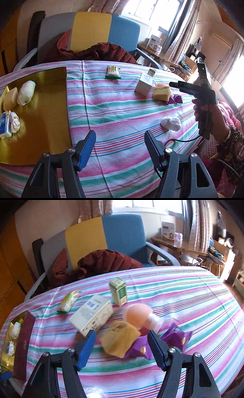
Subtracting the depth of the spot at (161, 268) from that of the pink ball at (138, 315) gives -17.8 centimetres.
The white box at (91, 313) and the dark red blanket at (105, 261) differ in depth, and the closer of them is the white box.
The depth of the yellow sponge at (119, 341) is 14.2 centimetres.
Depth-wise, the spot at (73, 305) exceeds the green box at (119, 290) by 6.3 centimetres.
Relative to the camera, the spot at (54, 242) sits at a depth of 60.0 centimetres.
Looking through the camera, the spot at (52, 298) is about 33.9 centimetres away.
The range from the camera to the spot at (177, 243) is 69.7 centimetres.
